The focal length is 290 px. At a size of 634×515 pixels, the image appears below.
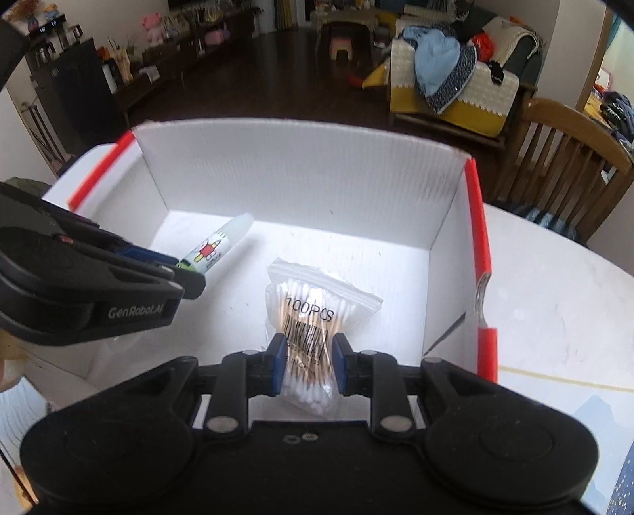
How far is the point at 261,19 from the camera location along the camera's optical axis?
300.4cm

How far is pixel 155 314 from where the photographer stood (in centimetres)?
10.0

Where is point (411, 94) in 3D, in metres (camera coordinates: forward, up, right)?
(1.330, 0.951, 0.548)

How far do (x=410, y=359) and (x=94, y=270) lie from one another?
0.21m

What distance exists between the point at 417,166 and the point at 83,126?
234.1cm

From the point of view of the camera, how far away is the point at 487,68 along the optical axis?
40.82 inches

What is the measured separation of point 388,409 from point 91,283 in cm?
8.9

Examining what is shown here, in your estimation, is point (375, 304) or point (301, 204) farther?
point (301, 204)

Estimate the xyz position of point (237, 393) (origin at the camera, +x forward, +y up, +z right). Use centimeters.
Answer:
(6.9, -3.2, -1.9)

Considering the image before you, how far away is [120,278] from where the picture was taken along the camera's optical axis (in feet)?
0.30

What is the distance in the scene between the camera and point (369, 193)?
224 millimetres

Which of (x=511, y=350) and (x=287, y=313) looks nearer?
(x=287, y=313)

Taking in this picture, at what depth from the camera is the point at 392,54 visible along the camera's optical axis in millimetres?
1184

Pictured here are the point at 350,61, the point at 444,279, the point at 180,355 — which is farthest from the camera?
the point at 350,61

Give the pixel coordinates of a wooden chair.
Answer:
(563, 155)

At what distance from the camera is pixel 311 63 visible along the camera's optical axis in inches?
91.99

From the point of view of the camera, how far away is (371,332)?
22.1 cm

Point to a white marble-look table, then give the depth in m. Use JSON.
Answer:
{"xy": [555, 285], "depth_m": 0.236}

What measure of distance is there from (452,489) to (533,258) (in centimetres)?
31.2
